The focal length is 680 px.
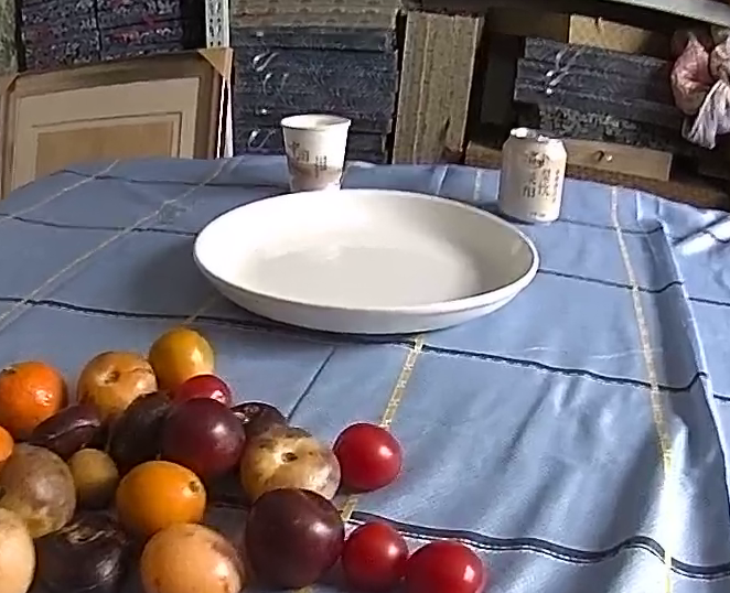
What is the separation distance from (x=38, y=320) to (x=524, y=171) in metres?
0.468

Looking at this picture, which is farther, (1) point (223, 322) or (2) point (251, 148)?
(2) point (251, 148)

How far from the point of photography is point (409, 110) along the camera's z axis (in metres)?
1.565

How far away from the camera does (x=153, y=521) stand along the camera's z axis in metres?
0.257

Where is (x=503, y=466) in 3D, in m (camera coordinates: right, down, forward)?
(0.071, 0.085, 0.332)

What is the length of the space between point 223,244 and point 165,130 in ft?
3.683

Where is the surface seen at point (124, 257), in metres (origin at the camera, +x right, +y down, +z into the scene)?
(-0.211, -0.041, 0.578)

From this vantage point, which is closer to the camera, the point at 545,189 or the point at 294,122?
the point at 545,189

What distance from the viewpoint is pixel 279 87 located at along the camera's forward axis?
62.30 inches

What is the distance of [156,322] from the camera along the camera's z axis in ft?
1.517

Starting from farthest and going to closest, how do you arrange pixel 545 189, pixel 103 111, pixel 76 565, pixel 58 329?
1. pixel 103 111
2. pixel 545 189
3. pixel 58 329
4. pixel 76 565

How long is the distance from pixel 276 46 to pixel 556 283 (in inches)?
47.66

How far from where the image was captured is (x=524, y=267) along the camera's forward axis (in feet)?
1.632

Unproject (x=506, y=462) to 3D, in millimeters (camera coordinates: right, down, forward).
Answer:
(73, 83, 336)

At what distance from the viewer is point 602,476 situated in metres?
0.328

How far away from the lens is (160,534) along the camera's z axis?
0.795ft

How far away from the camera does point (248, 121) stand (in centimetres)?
162.7

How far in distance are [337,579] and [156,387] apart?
0.157m

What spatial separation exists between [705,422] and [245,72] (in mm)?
1450

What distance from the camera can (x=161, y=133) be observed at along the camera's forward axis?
153.8 cm

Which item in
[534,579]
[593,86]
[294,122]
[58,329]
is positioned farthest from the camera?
[593,86]

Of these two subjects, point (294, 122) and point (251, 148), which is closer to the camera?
point (294, 122)

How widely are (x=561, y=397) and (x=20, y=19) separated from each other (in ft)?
6.121
